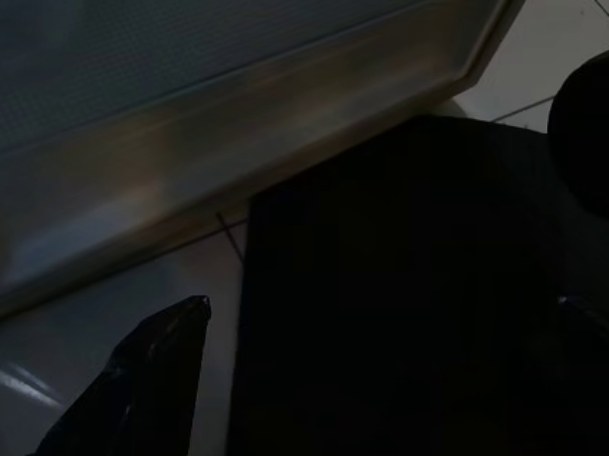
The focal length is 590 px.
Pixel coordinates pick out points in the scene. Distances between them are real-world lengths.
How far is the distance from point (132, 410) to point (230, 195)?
487mm

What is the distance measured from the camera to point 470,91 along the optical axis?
2.246 feet

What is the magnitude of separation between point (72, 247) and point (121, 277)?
0.179 ft

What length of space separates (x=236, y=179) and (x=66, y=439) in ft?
1.58

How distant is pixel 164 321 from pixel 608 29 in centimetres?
83.0

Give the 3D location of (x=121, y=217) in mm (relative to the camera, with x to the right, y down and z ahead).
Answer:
(-153, -9, 506)

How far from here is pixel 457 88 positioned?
64.2 centimetres

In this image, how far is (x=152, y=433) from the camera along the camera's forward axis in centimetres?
8.1

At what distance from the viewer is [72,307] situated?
51.8 cm

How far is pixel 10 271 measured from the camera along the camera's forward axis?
478 millimetres

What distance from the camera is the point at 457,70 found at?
2.045ft

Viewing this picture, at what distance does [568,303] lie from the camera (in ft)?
0.35

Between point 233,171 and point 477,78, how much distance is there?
29.6 centimetres

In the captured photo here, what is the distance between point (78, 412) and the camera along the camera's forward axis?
0.08 meters

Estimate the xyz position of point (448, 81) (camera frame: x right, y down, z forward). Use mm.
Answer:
(156, -158, 622)

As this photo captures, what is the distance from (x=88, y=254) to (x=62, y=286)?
1.45 inches

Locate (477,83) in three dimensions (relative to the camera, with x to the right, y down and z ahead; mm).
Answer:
(208, -172, 689)

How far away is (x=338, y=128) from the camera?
577mm
